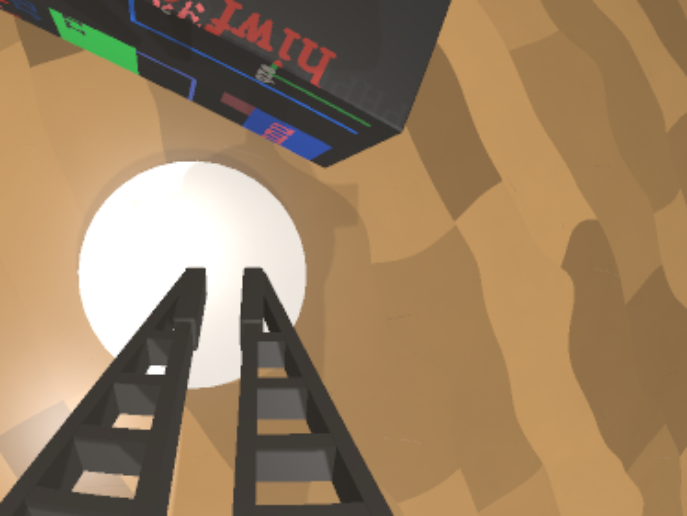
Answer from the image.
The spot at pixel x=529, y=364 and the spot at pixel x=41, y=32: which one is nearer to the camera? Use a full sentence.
Out of the spot at pixel x=529, y=364 and the spot at pixel x=41, y=32, closest to the camera is the spot at pixel x=41, y=32.
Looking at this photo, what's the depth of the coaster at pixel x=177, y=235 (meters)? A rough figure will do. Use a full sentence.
The camera sees the coaster at pixel x=177, y=235 at a depth of 0.22 m.
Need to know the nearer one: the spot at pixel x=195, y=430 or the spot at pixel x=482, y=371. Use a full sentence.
Depth-wise, of the spot at pixel x=195, y=430 and the spot at pixel x=482, y=371, the nearer is the spot at pixel x=195, y=430.
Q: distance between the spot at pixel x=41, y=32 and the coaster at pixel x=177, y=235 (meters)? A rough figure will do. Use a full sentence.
As the crow flies, the spot at pixel x=41, y=32 to the coaster at pixel x=177, y=235 is 0.11 m.
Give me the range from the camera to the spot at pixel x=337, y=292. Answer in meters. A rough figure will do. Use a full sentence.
The camera is separated from the spot at pixel x=337, y=292 by 0.25 m.
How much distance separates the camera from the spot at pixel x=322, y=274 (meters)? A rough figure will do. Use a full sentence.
The estimated depth of the spot at pixel x=322, y=274 from the camera is 0.25 m.
